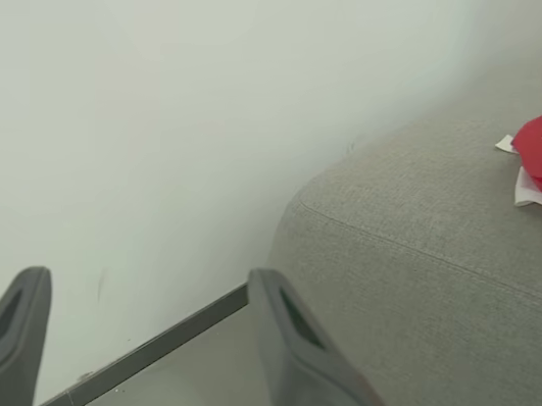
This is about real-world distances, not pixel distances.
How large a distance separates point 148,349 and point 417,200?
1.733 feet

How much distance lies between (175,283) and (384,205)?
42.1cm

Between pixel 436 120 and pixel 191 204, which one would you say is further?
pixel 191 204

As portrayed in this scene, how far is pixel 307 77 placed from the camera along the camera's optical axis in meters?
0.910

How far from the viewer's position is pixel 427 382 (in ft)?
1.661

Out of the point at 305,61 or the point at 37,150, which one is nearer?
the point at 37,150

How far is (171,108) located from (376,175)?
0.312m

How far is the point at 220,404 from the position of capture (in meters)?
0.776

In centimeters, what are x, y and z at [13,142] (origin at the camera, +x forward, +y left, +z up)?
(58.5, 32.1, 7.9)

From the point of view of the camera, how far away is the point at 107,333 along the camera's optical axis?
0.771 metres

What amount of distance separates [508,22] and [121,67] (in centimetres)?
99.6

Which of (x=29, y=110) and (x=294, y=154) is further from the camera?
(x=294, y=154)

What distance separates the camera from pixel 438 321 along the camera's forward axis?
487 mm

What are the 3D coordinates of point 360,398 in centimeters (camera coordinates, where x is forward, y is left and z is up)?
(7.1, -1.2, -2.7)

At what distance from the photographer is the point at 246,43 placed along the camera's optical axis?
796 millimetres

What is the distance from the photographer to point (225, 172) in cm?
84.5

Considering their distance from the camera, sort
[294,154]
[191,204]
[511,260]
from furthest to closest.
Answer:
[294,154] → [191,204] → [511,260]

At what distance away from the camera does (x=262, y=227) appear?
3.109 ft

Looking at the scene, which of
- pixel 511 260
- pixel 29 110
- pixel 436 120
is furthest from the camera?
pixel 436 120

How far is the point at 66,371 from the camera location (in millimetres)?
736

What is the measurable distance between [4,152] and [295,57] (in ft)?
1.649

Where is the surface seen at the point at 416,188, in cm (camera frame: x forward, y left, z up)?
(56.4, -14.8, 1.3)

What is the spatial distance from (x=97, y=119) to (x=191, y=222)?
24.7 centimetres
